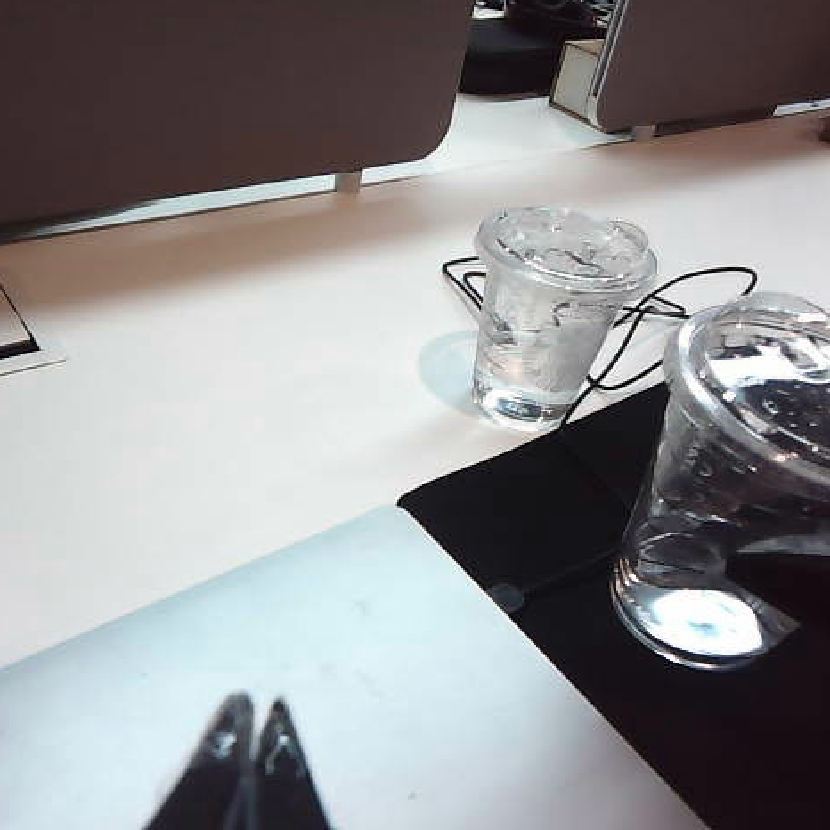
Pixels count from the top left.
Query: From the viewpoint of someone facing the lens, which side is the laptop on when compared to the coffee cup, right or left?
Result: right
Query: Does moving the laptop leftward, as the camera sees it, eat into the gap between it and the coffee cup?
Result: no
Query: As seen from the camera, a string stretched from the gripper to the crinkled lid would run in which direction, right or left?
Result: right
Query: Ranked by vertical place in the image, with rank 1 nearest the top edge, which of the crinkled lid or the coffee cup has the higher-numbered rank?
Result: the coffee cup
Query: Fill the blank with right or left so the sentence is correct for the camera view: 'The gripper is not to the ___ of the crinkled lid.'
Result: right
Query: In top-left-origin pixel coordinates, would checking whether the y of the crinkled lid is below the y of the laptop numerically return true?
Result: yes
